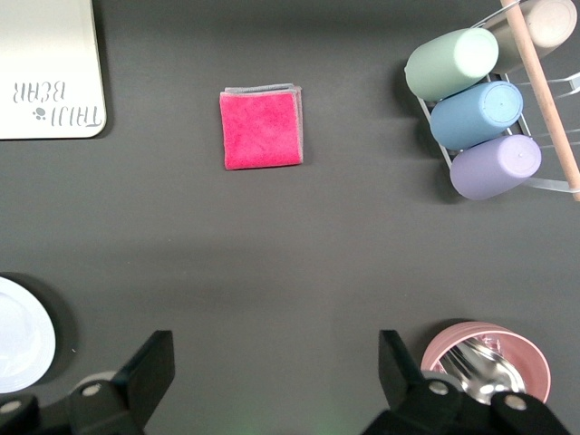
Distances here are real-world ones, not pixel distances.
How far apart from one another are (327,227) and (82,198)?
407 millimetres

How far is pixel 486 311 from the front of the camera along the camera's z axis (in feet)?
1.99

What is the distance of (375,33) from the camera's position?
0.52 m

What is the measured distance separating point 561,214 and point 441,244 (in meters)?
0.20

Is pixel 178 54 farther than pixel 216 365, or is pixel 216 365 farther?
pixel 216 365

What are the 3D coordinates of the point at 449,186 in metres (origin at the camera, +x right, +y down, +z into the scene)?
(0.255, -0.053, 0.567)

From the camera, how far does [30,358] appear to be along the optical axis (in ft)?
1.99

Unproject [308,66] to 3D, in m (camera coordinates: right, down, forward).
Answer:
(0.024, -0.231, 0.530)

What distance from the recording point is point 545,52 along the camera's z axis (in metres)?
0.40

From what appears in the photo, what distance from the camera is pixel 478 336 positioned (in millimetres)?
601

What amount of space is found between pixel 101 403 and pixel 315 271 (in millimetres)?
504

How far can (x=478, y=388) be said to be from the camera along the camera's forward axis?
61.1cm

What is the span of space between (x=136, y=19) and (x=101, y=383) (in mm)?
564

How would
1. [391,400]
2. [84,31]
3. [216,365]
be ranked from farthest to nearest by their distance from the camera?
[216,365] > [84,31] > [391,400]

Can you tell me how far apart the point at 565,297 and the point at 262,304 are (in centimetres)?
52.8

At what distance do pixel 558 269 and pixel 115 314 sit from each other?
0.77 m

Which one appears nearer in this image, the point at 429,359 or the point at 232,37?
the point at 232,37

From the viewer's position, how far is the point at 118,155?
0.56 meters

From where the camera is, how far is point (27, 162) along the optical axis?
561 millimetres

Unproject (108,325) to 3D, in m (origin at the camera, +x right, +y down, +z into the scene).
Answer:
(-0.327, 0.190, 0.618)

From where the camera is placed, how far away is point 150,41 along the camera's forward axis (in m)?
0.52

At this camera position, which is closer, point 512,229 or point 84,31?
point 84,31

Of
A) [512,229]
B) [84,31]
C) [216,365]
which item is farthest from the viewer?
[216,365]
